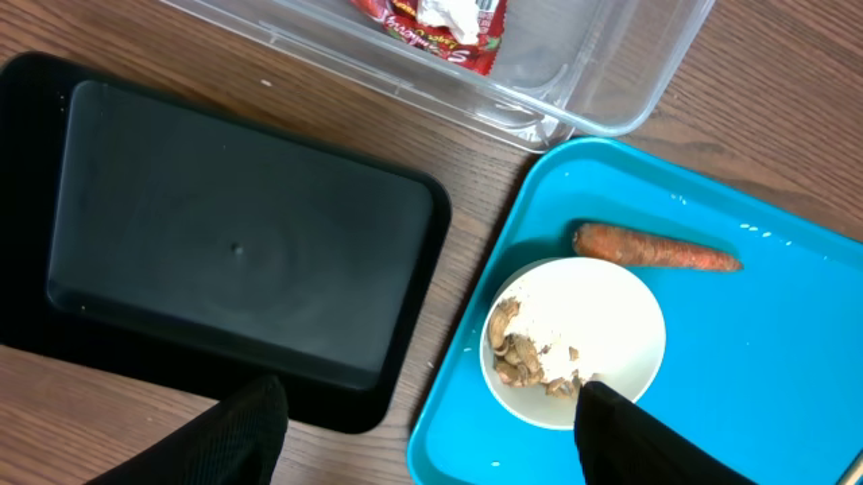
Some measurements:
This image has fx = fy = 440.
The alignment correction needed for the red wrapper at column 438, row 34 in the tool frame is 0.4 centimetres right and 7.0 centimetres up.
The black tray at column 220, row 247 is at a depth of 30.9 centimetres.
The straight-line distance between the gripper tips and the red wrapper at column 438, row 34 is 22.1 centimetres.
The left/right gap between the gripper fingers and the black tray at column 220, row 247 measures 15.0 centimetres left.
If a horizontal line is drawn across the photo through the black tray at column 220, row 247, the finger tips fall below it.
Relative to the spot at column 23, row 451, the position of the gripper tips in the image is higher.
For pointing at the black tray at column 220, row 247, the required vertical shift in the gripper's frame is down.
